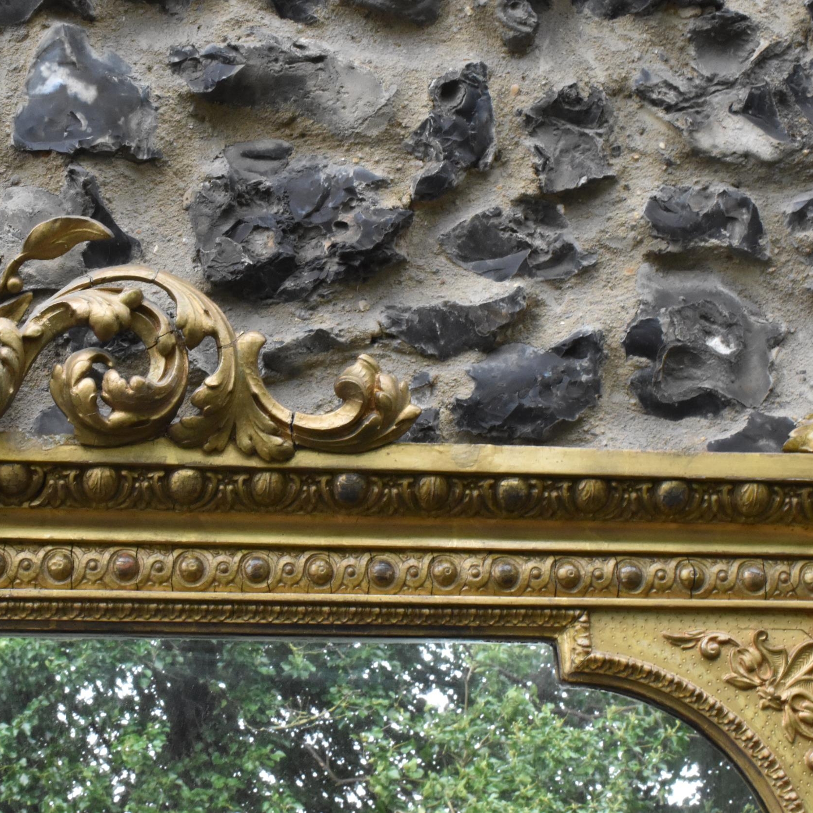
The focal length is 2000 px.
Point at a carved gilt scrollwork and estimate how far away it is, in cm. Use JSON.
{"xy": [123, 396], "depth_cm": 102.0}
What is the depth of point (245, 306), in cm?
108.5
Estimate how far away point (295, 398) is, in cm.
107.5
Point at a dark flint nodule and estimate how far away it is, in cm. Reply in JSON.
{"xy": [286, 81], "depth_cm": 111.3}
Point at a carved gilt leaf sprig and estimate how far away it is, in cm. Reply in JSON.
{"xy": [777, 687], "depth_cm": 105.5}
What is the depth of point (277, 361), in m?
1.08
